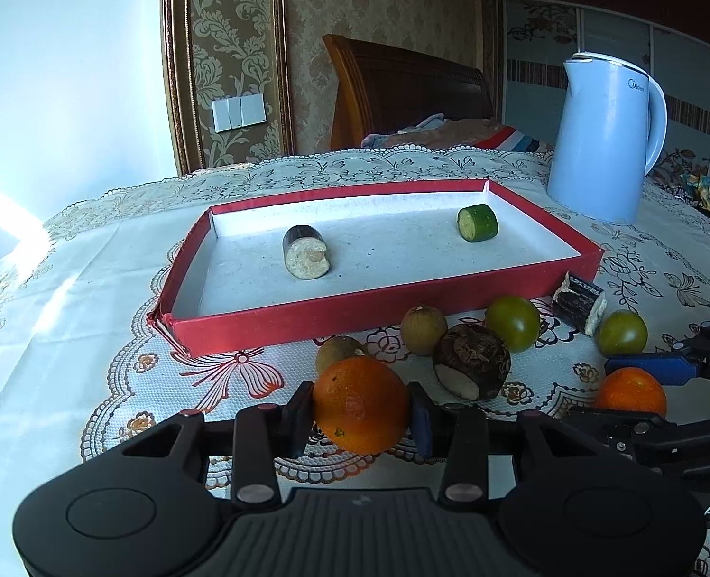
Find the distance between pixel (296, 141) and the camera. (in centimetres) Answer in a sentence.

Pixel (296, 141) sits 114.3 centimetres from the camera.

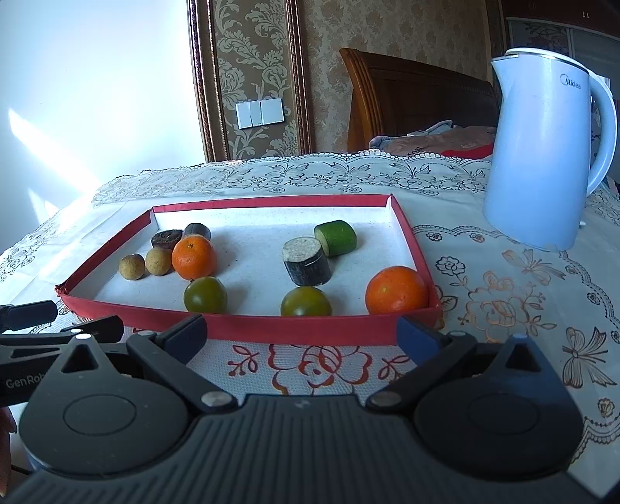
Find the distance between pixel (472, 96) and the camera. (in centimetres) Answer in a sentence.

Pixel (472, 96) sits 159.5 centimetres from the camera.

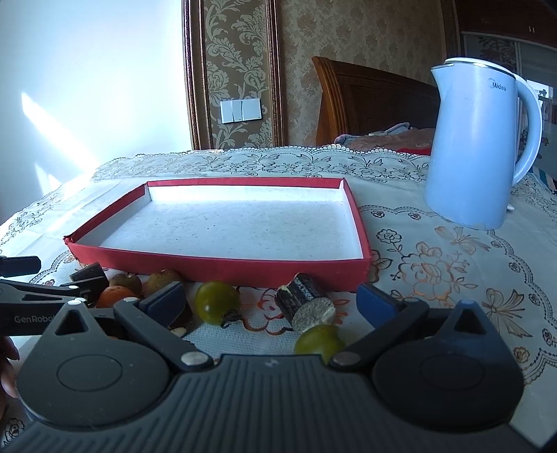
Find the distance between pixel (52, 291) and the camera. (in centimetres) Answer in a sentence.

Pixel (52, 291) sits 11.7 centimetres from the camera.

